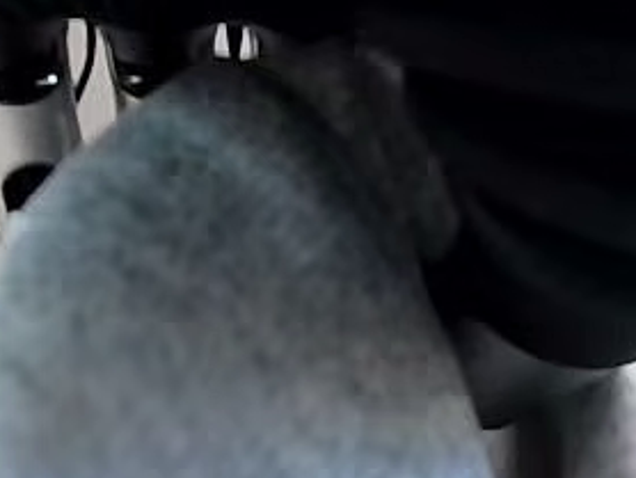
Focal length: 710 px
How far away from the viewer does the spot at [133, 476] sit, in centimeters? It's 7.0 centimeters away.
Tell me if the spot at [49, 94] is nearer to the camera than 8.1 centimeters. No
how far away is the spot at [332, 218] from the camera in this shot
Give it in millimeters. Estimated at 93 millimeters.
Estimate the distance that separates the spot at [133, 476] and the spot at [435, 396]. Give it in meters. Somewhere around 0.041 meters.
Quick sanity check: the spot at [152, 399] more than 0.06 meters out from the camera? Yes
